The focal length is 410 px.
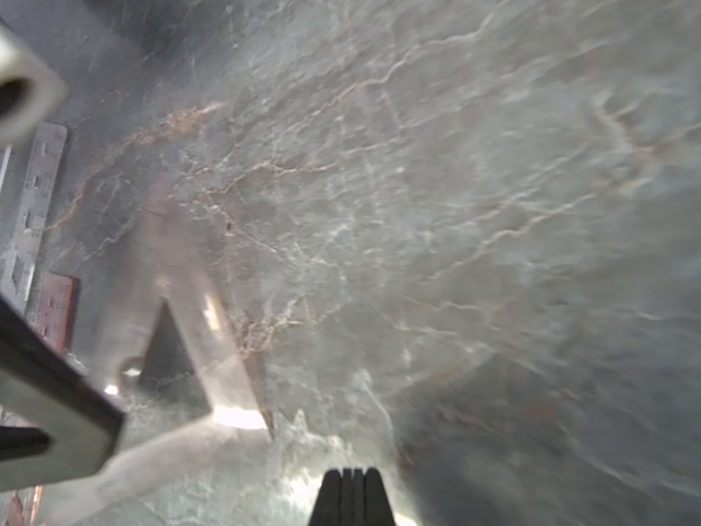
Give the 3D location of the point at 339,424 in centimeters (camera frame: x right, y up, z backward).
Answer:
(-0.3, -4.4, -11.9)

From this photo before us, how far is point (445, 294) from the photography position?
0.108 meters

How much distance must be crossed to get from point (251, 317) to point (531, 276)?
0.088 meters

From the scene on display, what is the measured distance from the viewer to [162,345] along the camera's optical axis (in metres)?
0.159

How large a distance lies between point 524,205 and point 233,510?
0.126 metres

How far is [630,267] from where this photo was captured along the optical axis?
9.0cm

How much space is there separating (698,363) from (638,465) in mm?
23

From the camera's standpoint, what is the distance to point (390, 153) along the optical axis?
0.121 metres

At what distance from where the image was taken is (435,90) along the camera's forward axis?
0.116 metres

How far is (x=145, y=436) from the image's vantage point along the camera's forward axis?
158 millimetres

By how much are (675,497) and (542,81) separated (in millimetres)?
90

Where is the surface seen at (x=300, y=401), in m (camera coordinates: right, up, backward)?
(-0.016, -0.040, -0.126)

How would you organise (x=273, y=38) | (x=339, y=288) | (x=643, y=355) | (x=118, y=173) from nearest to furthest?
1. (x=643, y=355)
2. (x=339, y=288)
3. (x=273, y=38)
4. (x=118, y=173)

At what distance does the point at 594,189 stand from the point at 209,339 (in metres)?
0.126

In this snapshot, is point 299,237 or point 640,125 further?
point 299,237

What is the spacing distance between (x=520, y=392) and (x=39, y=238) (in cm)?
24.3

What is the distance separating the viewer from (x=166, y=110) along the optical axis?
0.174 m

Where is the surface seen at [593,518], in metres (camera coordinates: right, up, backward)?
(0.052, -0.051, -0.088)

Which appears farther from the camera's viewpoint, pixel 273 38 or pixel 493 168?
pixel 273 38

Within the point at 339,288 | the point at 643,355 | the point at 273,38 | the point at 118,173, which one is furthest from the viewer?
the point at 118,173

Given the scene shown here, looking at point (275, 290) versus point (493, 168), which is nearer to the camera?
point (493, 168)

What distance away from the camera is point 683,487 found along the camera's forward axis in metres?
0.082

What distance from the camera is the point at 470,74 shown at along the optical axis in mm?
112
